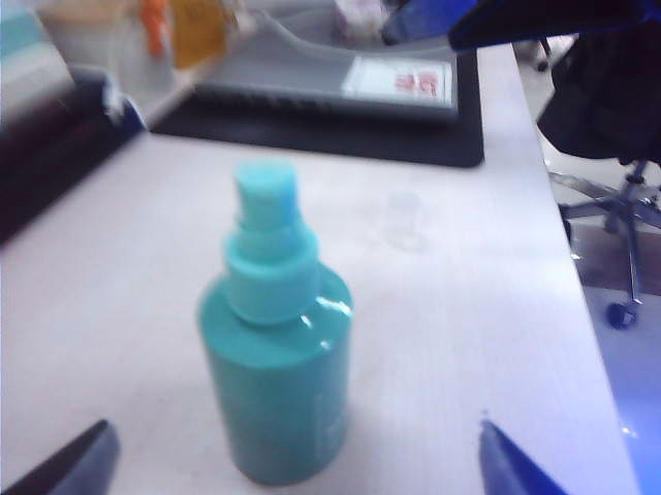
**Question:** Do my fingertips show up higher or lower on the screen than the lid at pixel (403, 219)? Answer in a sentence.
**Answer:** In the 2D image, the fingertips appear lower than the lid at pixel (403, 219).

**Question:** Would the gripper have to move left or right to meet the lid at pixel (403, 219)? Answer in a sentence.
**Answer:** The lid at pixel (403, 219) is positioned to the gripper's right.

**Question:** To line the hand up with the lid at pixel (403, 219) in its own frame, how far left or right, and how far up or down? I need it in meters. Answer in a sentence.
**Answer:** The sideways and vertical offset from the gripper's axis to the lid at pixel (403, 219) is 0.047 m to the right and 0.045 m down.

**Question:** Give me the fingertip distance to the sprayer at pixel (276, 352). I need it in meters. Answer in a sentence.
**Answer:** Measured from the fingertips, the sprayer at pixel (276, 352) is 0.032 m away.

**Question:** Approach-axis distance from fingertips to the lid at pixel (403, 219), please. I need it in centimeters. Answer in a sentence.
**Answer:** Depth-wise, along the approach, the lid at pixel (403, 219) lies in front of the fingers by 19.8 cm.

